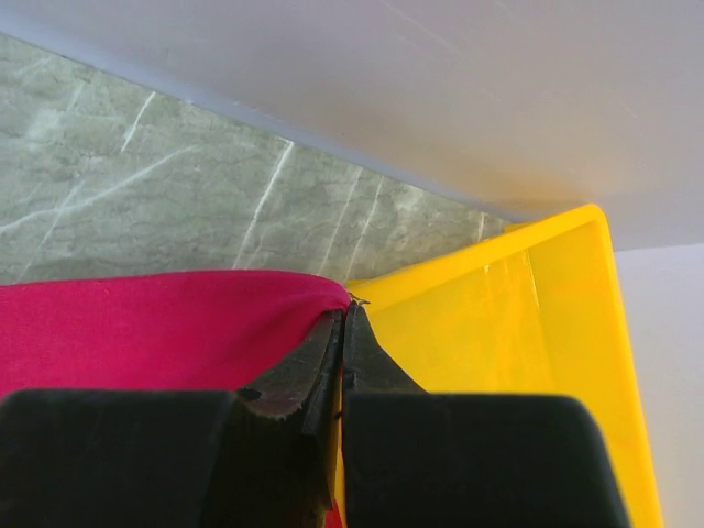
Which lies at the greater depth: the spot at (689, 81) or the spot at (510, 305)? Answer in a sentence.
The farther one is the spot at (510, 305).
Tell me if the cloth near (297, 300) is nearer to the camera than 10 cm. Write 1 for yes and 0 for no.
0
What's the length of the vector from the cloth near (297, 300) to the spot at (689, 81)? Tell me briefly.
Looks like 17.9 cm.
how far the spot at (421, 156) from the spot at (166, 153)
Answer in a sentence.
It's about 14.1 cm.
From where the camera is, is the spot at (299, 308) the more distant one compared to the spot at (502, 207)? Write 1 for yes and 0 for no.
0
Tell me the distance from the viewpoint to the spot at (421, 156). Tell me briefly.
Close to 26.0 cm.
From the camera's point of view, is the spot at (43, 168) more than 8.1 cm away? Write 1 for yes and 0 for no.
1
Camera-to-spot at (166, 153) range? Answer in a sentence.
Its depth is about 19.0 cm.
